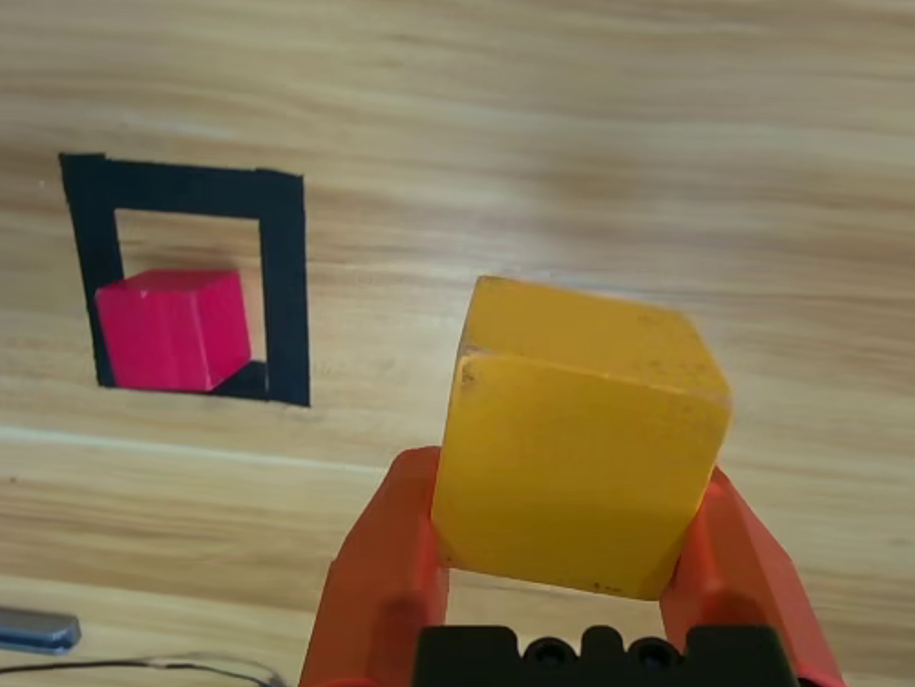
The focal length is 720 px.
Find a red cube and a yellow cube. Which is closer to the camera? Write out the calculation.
Red cube: pixel (170, 329), depth ~ 27.0 cm
Yellow cube: pixel (576, 435), depth ~ 11.1 cm
Depths: 11.1 < 27.0
Closer to the camera: yellow cube
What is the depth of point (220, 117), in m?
0.280
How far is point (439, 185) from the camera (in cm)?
28.5
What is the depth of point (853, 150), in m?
0.268
